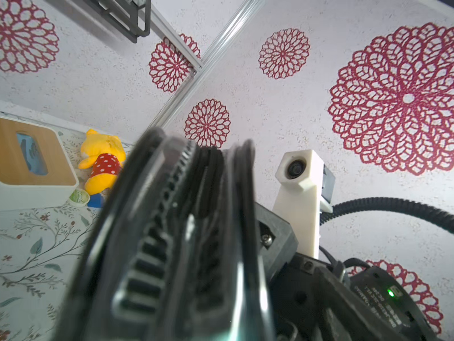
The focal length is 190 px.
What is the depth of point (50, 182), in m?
0.369
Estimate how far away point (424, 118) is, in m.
0.502
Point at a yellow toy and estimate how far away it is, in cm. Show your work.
Location: (103, 153)
Opposite edges: (91, 195), (108, 135)
Size in the image = sqrt((108 - 91)^2 + (195 - 135)^2) = 62 px
Real size: about 18.0 cm
Depth = focal length * real size / size in the image = 190 * 18.0 / 62 = 55.2 cm
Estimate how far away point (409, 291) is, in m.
0.494
